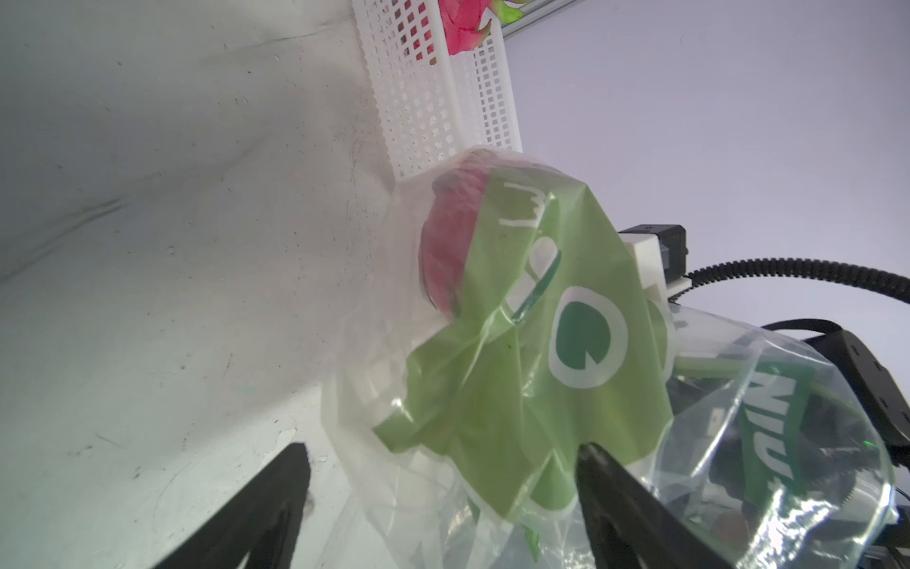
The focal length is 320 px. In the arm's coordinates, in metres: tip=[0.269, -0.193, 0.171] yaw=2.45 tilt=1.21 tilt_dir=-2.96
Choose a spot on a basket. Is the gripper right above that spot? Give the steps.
Basket: at (443, 97)
Going straight down, the gripper lands at: (192, 435)
Offset right in the picture: about 0.096 m
Offset up in the picture: about 0.256 m
Picture right, in the arm's axes = (cos(yaw), sin(yaw)) = (cos(2.45), sin(2.45)) = (-0.770, 0.638)
Picture up, in the arm's axes = (-sin(yaw), cos(yaw)) = (-0.638, -0.770)
Move = offset right * picture right + offset up * picture up = 0.096 * (-0.770, 0.638) + 0.256 * (-0.638, -0.770) = (-0.237, -0.136) m
Target = tip + move = (0.269, -0.193) + (-0.237, -0.136) = (0.032, -0.329) m
Length of the move = sqrt((-0.237)^2 + (-0.136)^2) = 0.273 m
Lined up (within 0.02 m)? 0.273 >= 0.02, so no
